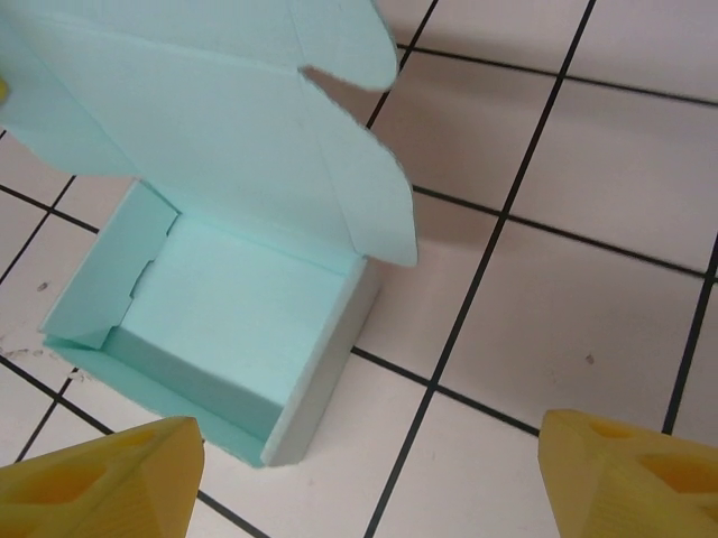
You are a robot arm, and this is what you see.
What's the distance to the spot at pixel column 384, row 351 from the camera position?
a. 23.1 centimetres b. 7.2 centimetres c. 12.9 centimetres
a
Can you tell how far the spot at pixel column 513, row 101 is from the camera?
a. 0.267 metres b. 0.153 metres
a
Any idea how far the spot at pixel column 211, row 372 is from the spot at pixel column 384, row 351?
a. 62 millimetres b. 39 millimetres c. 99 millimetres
c
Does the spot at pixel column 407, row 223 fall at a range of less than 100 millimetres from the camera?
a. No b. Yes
a
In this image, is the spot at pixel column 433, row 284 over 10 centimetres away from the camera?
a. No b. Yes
b
